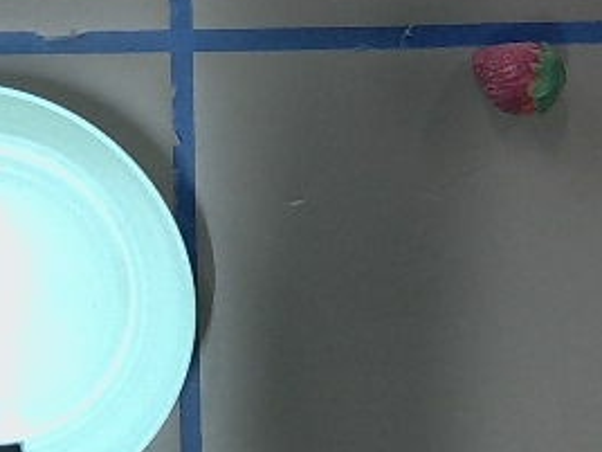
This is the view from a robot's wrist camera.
Query: How long would a straight line from point column 135, row 340 to point column 77, row 104 be?
(A) 21.7 cm
(B) 10.9 cm
Result: B
Query: I want to know how far point column 180, row 174 is from point column 302, row 169.
(A) 17.2 cm
(B) 5.5 cm
(C) 30.7 cm
(D) 9.7 cm
Result: B
Query: Tell me how far into the scene point column 135, row 340 sits, measured from the camera.
(A) 47.6 cm
(B) 97.7 cm
Result: A
Query: What's the depth to point column 302, row 169?
(A) 66.5 cm
(B) 47.3 cm
Result: B
